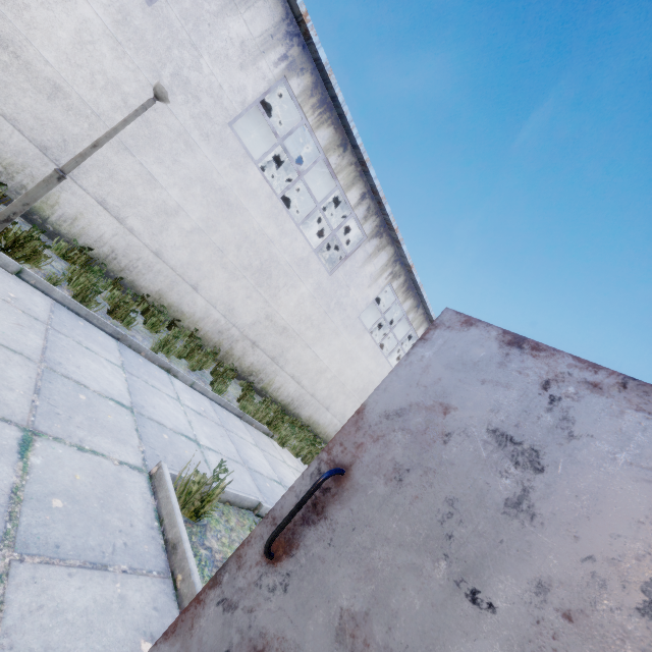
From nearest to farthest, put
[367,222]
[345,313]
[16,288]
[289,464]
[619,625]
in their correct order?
1. [619,625]
2. [16,288]
3. [289,464]
4. [367,222]
5. [345,313]

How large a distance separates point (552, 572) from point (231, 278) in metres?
9.80

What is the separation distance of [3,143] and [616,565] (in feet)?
31.9

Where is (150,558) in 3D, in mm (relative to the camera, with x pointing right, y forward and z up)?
(-1170, 2170, -1549)

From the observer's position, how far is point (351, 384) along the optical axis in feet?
48.7

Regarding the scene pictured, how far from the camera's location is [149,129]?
7.44 metres

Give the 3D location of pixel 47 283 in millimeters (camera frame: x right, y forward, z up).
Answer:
(-3769, 4410, 572)

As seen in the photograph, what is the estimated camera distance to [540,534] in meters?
0.94

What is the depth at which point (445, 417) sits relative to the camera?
1270 mm

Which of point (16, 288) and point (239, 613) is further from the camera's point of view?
point (16, 288)

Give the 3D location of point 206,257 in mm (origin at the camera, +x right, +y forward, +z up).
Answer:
(-3365, 9164, 1933)

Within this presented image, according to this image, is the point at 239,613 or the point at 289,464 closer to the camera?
the point at 239,613

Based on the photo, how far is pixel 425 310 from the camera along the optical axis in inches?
625

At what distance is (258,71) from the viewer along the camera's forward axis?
325 inches

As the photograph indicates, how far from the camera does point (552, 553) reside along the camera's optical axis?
2.96ft

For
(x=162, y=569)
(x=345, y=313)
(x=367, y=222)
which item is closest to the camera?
(x=162, y=569)

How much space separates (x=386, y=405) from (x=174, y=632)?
1212mm

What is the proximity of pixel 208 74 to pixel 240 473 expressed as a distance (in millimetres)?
8722

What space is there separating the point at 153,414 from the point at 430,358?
3.74 m

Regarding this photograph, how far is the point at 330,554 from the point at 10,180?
356 inches

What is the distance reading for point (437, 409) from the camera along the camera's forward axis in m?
1.30

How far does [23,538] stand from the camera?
1665 millimetres
